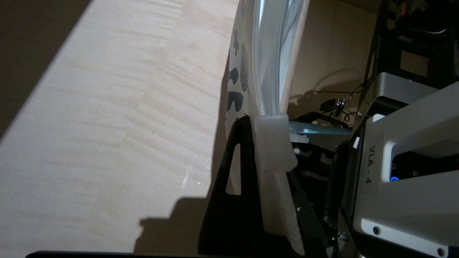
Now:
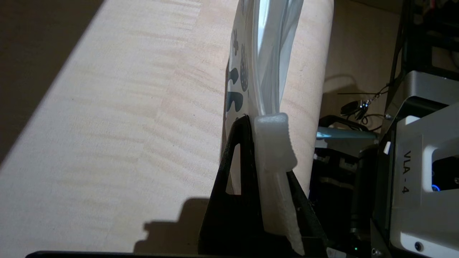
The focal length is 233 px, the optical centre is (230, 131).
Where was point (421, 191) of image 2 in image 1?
[380, 181]
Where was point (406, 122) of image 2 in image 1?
[374, 120]
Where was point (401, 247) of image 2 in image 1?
[361, 231]
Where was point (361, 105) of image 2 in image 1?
[338, 103]
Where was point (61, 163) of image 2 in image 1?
[51, 146]
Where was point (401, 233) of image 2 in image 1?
[362, 219]
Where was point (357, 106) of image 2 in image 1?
[335, 104]
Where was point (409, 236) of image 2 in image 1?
[369, 221]
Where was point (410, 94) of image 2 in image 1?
[379, 94]
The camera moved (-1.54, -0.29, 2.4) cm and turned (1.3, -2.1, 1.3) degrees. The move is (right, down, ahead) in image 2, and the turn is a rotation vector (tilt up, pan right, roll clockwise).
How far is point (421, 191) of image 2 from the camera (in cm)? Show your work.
Same point in image 1: (380, 181)
Lens distortion: small
With the camera's turn undone = (380, 181) rotated by (-1.3, 2.1, -1.3) degrees = (394, 184)
Shift in x = 394 - 421 = -27 px
Pixels from centre = 394 - 230 = 164 px
Depth = (focal length * move right - pixels from centre * move ahead) / shift = (233 * (-1.54) - 164 * 2.4) / (-27) = (-358.82 - 393.6) / (-27) = -752.42 / (-27) = 27.9 cm
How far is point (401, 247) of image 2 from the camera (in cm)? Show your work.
Same point in image 1: (361, 231)
Lens distortion: small
With the camera's turn undone = (361, 231) rotated by (-1.3, 2.1, -1.3) degrees = (376, 236)
Shift in x = 376 - 401 = -25 px
Pixels from centre = 376 - 230 = 146 px
Depth = (focal length * move right - pixels from centre * move ahead) / shift = (233 * (-1.54) - 146 * 2.4) / (-25) = (-358.82 - 350.4) / (-25) = -709.22 / (-25) = 28.4 cm
